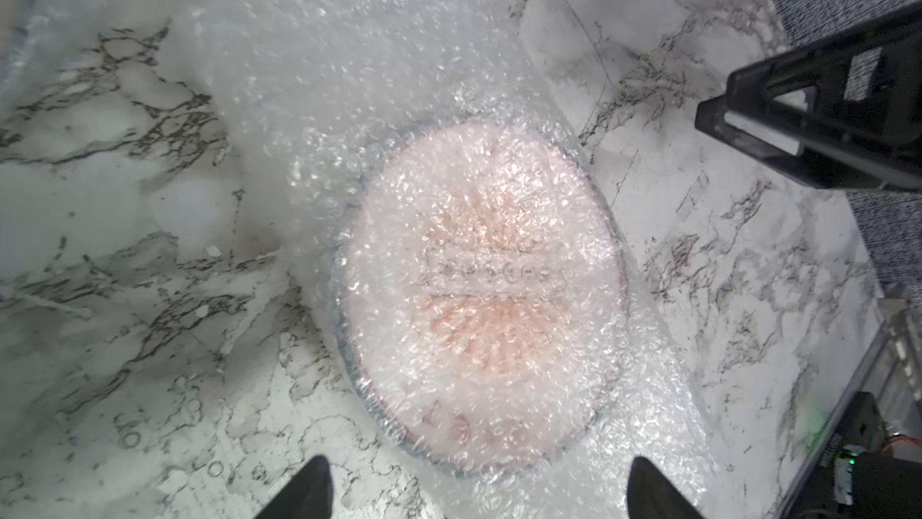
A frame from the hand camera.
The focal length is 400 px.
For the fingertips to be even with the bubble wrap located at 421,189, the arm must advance 12 centimeters.
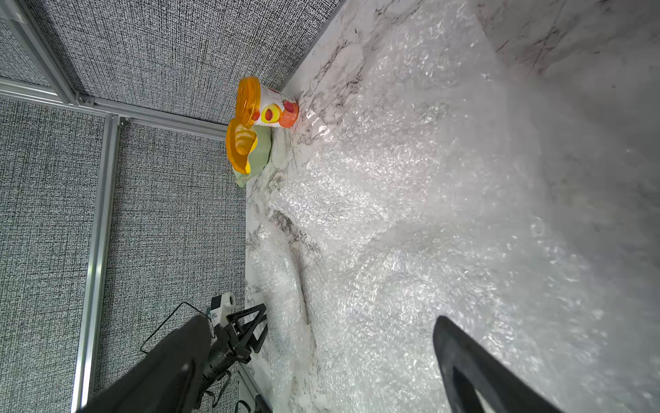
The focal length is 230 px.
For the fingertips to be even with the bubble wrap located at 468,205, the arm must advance 12 centimeters.
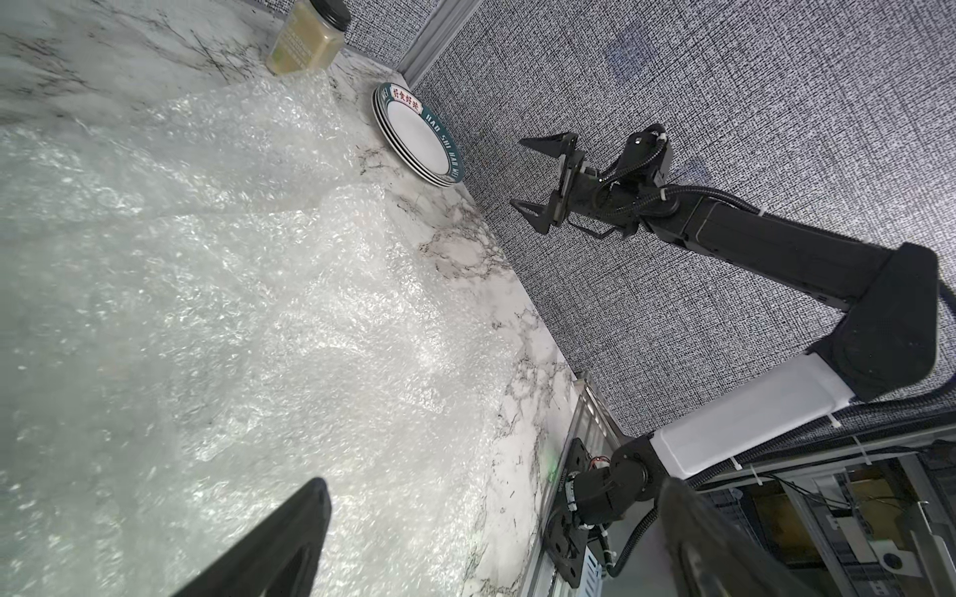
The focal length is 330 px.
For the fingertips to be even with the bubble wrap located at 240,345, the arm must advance 14 centimeters.
